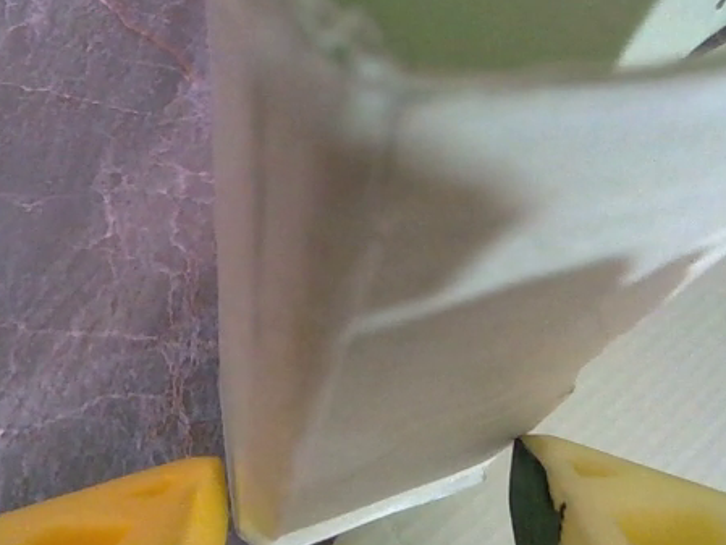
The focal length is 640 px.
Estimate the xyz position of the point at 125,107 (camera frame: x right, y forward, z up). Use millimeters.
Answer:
(-47, 123, 32)

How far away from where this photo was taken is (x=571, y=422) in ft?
0.449

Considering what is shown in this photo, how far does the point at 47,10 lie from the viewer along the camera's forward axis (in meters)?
0.123

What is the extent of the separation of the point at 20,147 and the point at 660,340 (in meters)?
0.143

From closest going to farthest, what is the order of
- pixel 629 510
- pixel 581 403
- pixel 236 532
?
pixel 629 510
pixel 236 532
pixel 581 403

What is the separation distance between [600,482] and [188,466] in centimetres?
5.2

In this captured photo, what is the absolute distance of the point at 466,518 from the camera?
0.124 metres

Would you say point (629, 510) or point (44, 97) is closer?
point (629, 510)

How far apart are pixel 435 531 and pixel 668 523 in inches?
2.24

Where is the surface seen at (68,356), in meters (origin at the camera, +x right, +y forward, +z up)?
(-0.050, 0.108, -0.014)

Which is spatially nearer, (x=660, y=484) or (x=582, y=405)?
(x=660, y=484)

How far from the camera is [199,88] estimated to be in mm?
129

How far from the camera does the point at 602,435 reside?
138mm

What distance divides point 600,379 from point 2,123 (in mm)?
132

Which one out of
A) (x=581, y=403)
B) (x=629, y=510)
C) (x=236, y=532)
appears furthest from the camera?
(x=581, y=403)

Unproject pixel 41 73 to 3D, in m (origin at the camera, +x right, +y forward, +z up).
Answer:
(-0.062, 0.119, 0.038)

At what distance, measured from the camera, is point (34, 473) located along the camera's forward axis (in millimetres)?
102

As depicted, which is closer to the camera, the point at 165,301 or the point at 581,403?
the point at 165,301

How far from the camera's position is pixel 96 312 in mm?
112

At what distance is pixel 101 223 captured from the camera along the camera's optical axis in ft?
0.380

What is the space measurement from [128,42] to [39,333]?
0.199 ft

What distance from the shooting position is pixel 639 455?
14.0 cm
